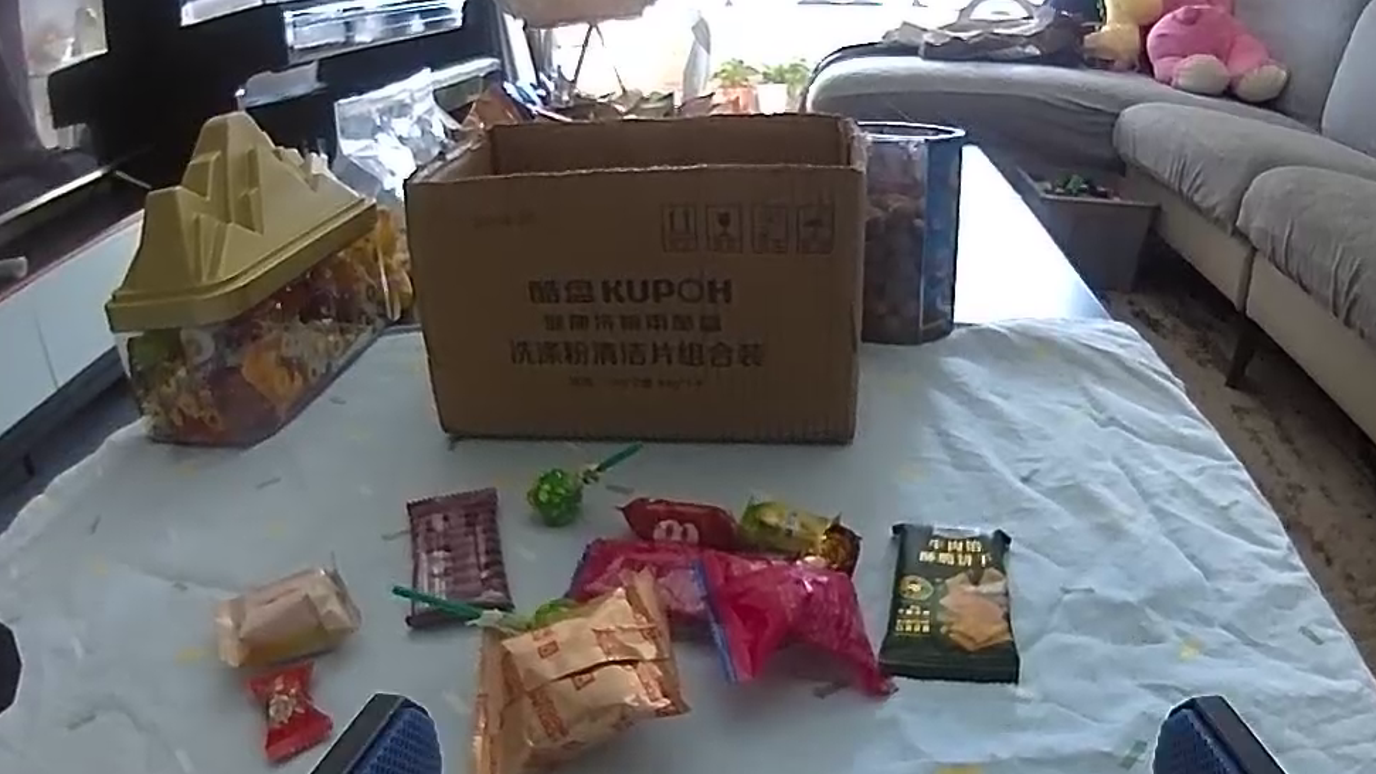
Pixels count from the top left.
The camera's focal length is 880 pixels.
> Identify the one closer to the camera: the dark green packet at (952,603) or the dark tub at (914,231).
That would be the dark green packet.
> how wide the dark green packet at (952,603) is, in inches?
I'd put it at 1.9 in.
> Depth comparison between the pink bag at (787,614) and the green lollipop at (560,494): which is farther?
The farther one is the green lollipop.
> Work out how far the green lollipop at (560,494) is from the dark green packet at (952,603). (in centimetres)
Estimated: 18.2 cm.
